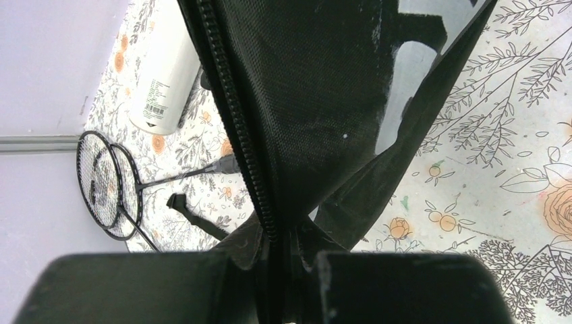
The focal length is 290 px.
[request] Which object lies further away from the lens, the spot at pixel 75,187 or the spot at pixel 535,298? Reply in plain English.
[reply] When the spot at pixel 75,187 and the spot at pixel 535,298 are compared by camera distance, the farther is the spot at pixel 75,187.
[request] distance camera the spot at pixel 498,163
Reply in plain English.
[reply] The distance from the camera to the spot at pixel 498,163 is 20.4 centimetres.
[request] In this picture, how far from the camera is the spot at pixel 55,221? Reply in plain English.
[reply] In this image, the depth of the spot at pixel 55,221 is roughly 62.0 centimetres.
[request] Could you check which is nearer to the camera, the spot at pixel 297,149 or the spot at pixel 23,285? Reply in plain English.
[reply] Measured from the camera, the closer of the spot at pixel 297,149 and the spot at pixel 23,285 is the spot at pixel 297,149.
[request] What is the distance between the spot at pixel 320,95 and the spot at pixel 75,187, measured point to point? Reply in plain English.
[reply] As the crow flies, the spot at pixel 320,95 to the spot at pixel 75,187 is 79.7 centimetres.
